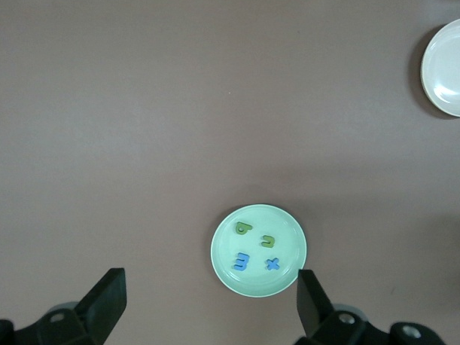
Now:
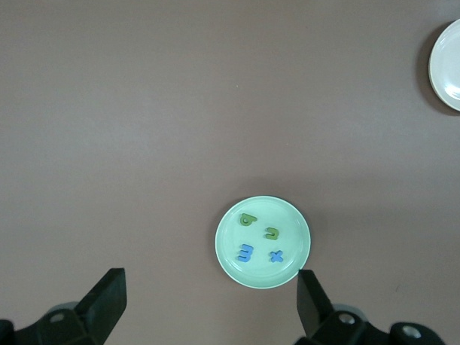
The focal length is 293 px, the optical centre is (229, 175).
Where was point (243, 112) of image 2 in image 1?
[236, 119]
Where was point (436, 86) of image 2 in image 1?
[428, 89]
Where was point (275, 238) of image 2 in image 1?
[271, 246]
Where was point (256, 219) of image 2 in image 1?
[251, 227]
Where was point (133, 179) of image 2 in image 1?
[125, 190]
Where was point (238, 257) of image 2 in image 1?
[234, 266]
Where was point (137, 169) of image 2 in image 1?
[128, 180]
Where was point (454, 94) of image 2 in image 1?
[445, 98]
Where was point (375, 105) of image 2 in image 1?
[368, 109]
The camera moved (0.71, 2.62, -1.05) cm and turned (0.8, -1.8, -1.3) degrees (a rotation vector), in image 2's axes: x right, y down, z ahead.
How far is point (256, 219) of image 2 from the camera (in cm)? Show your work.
Match in image 1: (251, 227)
Lens distortion: small
Corrected for the turn = (251, 227) rotated by (-0.8, 1.8, 1.3) degrees = (259, 232)
Shift in y = 232 - 219 = 13 px
Pixels from centre = 232 - 175 = 57 px
Depth = (focal length * move down - pixels from centre * move ahead) / shift = (293 * 2.62 - 57 * (-1.05)) / 13 = (767.66 - (-59.85)) / 13 = 827.51 / 13 = 63.7 cm
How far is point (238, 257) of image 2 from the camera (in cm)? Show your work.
Match in image 1: (234, 266)
Lens distortion: small
Corrected for the turn = (234, 266) rotated by (-0.8, 1.8, 1.3) degrees = (241, 271)
Shift in y = 271 - 257 = 14 px
Pixels from centre = 271 - 175 = 96 px
Depth = (focal length * move down - pixels from centre * move ahead) / shift = (293 * 2.62 - 96 * (-1.05)) / 14 = (767.66 - (-100.8)) / 14 = 868.46 / 14 = 62.0 cm
